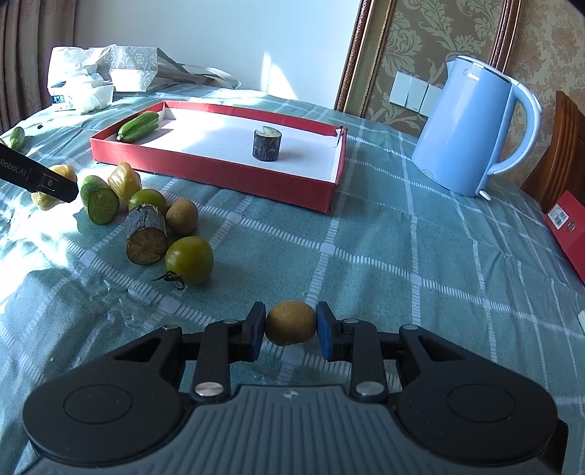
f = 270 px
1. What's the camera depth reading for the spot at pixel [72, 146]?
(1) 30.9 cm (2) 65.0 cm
1
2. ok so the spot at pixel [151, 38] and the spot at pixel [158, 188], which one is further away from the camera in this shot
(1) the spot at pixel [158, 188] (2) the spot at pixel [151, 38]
2
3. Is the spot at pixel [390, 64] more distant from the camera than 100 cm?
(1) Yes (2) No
2
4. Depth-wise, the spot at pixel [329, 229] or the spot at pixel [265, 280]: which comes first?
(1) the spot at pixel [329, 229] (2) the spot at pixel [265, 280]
2
